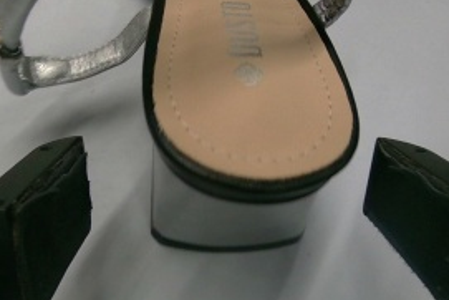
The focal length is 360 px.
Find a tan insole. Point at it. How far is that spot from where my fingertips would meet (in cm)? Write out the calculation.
Where the fingertips would meet: at (237, 169), depth ≈ 11.2 cm
Tan insole: at (252, 110), depth ≈ 8.2 cm
Ahead = object depth - fingertip depth = 8.2 - 11.2 = -3.0 cm
Right of the fingertips ≈ 0.1 cm
Down from the fingertips ≈ -1.4 cm
Total distance = √(ahead² + right² + down²) = √((-3.0)² + 0.1² + (-1.4)²) = 3.3 cm
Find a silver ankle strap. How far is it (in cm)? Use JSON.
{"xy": [28, 72], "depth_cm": 11.6}
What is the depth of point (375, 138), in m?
0.15
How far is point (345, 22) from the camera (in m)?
0.18
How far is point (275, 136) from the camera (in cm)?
7.9
